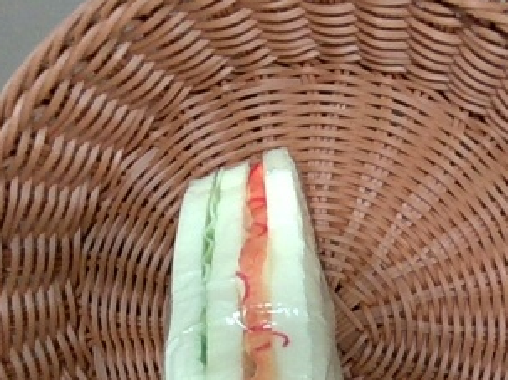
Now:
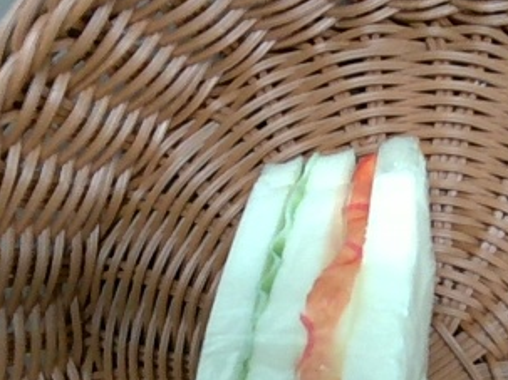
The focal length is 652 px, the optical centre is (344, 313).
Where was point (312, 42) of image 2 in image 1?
[219, 84]
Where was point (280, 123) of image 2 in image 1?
[201, 144]
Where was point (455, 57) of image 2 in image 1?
[321, 88]
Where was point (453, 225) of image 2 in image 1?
[328, 210]
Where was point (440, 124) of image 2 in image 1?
[313, 138]
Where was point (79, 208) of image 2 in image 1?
[64, 216]
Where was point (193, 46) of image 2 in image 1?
[132, 97]
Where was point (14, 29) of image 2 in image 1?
[5, 102]
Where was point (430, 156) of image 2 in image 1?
[306, 161]
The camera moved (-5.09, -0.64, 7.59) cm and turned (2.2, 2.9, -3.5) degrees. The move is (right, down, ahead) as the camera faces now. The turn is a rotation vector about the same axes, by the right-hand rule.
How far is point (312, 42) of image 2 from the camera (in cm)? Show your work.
Same point in image 1: (219, 84)
Lens distortion: small
With the camera's turn undone = (219, 84) rotated by (-2.2, -2.9, 3.5) degrees = (200, 101)
Disparity in x = 200 - 312 = -112 px
Pixels from centre = 200 - 344 = -144 px
Depth = (focal length × move right - pixels from centre × move ahead) / disparity = (652 × (-5.09) - (-144) × 7.59) / (-112) = (-3318.68 - (-1092.96)) / (-112) = -2225.72 / (-112) = 19.9 cm
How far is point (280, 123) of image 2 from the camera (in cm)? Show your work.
Same point in image 1: (201, 144)
Lens distortion: small
With the camera's turn undone = (201, 144) rotated by (-2.2, -2.9, 3.5) degrees = (177, 159)
Disparity in x = 177 - 280 = -103 px
Pixels from centre = 177 - 344 = -167 px
Depth = (focal length × move right - pixels from centre × move ahead) / disparity = (652 × (-5.09) - (-167) × 7.59) / (-103) = (-3318.68 - (-1267.53)) / (-103) = -2051.15 / (-103) = 19.9 cm
